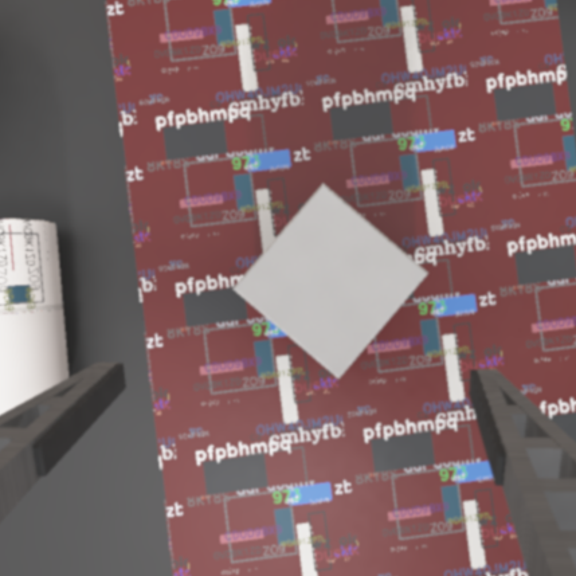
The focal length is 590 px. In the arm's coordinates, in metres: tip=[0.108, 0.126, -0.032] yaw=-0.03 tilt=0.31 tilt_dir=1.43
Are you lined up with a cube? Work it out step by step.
Cube: pixel (330, 281)
Where the gripper would land: (318, 348)
Offset right in the picture ≈ 0.005 m
Offset up in the picture ≈ 0.022 m
Picture right, in the arm's axes = (cos(yaw), sin(yaw)) = (cos(-0.03), sin(-0.03)) = (1.000, -0.030)
Picture up, in the arm's axes = (-sin(yaw), cos(yaw)) = (0.030, 1.000)
Move = offset right × picture right + offset up × picture up = 0.005 × (1.000, -0.030) + 0.022 × (0.030, 1.000) = (0.006, 0.022) m
Goal = tip + move = (0.108, 0.126) + (0.006, 0.022) = (0.114, 0.148) m
Length of the move = √(0.006² + 0.022²) = 0.023 m
Lined up (within 0.02 m)? 0.023 ≥ 0.02, so no
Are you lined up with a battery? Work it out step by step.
Battery: pixel (3, 316)
Where the gripper would land: (318, 348)
Offset right in the picture ≈ -0.094 m
Offset up in the picture ≈ 0.010 m
Picture right, in the arm's axes = (cos(yaw), sin(yaw)) = (cos(-0.03), sin(-0.03)) = (1.000, -0.030)
Picture up, in the arm's axes = (-sin(yaw), cos(yaw)) = (0.030, 1.000)
Move = offset right × picture right + offset up × picture up = -0.094 × (1.000, -0.030) + 0.010 × (0.030, 1.000) = (-0.094, 0.013) m
Goal = tip + move = (0.108, 0.126) + (-0.094, 0.013) = (0.014, 0.139) m
Length of the move = √((-0.094)² + 0.013²) = 0.095 m
Lined up (within 0.02 m)? 0.095 ≥ 0.02, so no
